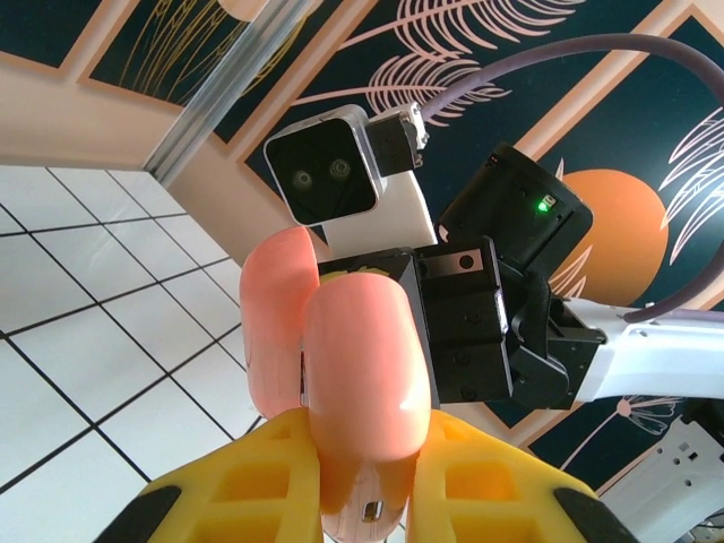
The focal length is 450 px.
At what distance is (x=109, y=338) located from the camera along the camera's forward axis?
424mm

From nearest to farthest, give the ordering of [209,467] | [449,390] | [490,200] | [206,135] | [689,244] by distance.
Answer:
1. [209,467]
2. [449,390]
3. [490,200]
4. [689,244]
5. [206,135]

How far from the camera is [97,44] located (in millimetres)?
508

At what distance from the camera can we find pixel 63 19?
0.45 metres

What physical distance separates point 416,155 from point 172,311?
422 mm

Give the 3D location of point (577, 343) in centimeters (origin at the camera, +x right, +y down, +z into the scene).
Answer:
(13.5, 4.3, 27.6)

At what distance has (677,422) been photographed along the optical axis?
406 mm

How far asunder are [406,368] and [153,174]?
822mm

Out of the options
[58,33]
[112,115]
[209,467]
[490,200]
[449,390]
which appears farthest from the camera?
[112,115]

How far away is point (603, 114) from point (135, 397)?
711 mm

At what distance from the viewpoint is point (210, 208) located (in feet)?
2.62

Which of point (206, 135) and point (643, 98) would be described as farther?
point (206, 135)

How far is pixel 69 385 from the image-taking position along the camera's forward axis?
0.36 meters

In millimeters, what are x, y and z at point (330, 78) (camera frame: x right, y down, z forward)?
(-47, -318, 726)

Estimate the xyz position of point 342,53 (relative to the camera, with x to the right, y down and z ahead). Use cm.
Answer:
(-2.8, -35.4, 71.5)

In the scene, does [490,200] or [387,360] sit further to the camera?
[490,200]

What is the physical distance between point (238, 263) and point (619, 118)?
0.65 m

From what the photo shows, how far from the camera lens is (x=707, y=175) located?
0.65 meters

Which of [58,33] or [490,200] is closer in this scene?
[490,200]

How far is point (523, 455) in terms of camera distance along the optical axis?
0.07m

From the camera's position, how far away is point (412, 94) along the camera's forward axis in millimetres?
708

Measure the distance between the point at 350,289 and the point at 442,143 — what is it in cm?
68.0

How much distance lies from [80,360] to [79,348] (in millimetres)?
13
